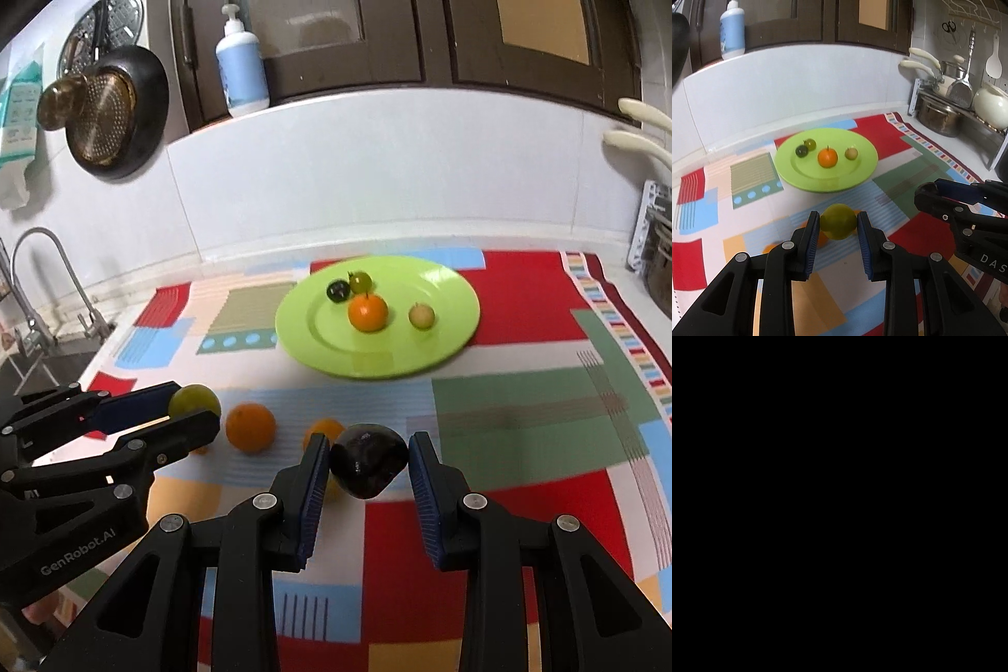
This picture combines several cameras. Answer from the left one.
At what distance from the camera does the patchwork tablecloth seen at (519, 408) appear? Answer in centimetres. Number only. 22.1
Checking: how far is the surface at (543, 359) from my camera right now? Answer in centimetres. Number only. 25.4
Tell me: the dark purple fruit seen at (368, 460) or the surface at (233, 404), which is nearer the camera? dark purple fruit seen at (368, 460)
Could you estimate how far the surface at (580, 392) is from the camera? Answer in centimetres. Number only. 21.6
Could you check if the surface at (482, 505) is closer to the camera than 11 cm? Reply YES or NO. YES
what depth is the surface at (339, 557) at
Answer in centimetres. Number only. 16.3
